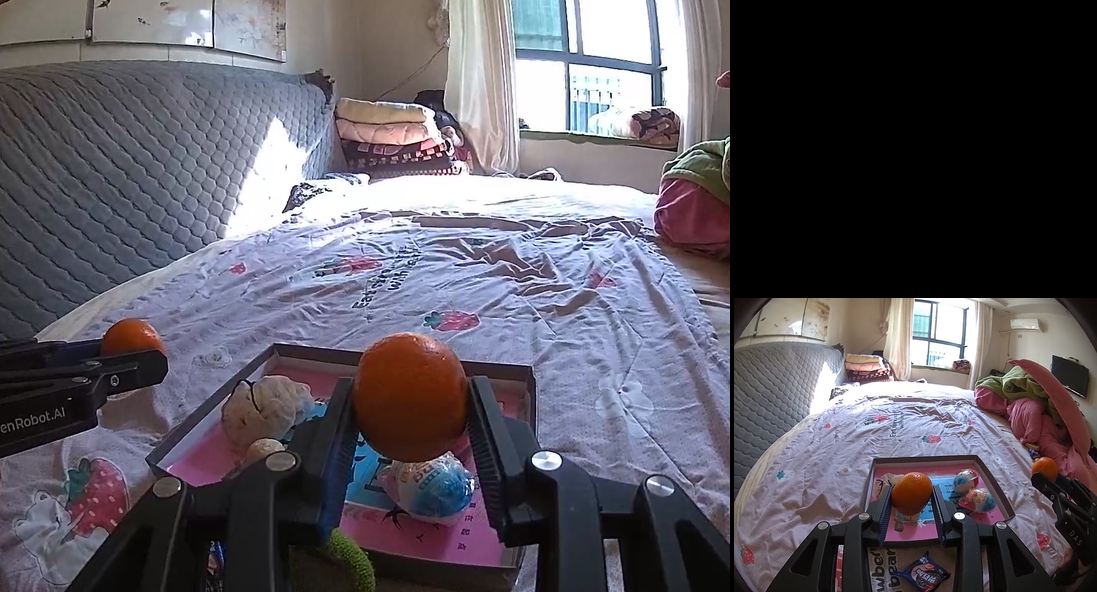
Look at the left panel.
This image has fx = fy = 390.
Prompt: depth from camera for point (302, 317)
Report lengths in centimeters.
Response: That's 57.1 centimeters.

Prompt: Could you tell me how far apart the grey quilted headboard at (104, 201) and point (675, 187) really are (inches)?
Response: 54.2 inches

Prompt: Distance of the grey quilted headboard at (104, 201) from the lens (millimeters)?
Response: 739 millimeters from the camera.

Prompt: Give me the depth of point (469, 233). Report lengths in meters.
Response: Estimated at 0.830 meters.

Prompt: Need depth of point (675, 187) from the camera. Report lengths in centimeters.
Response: Approximately 69.7 centimeters.

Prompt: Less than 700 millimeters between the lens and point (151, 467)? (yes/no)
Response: yes

